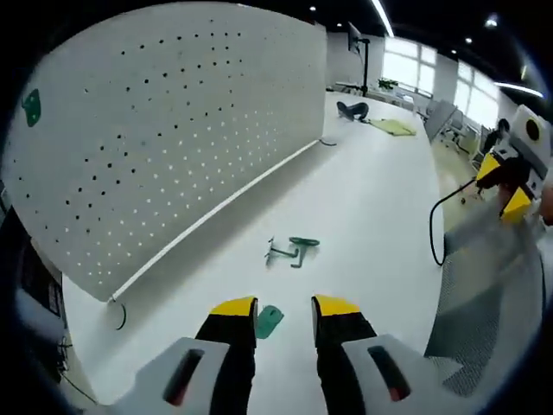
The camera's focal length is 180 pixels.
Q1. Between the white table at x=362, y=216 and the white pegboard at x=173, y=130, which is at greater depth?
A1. the white table

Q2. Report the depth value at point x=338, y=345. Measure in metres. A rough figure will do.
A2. 0.05 m

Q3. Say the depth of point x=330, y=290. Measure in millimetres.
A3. 218 mm

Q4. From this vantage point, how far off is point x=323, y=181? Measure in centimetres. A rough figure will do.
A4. 39 cm

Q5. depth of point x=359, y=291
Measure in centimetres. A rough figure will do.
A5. 21 cm

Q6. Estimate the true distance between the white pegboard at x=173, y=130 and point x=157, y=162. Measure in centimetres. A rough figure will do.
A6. 5 cm

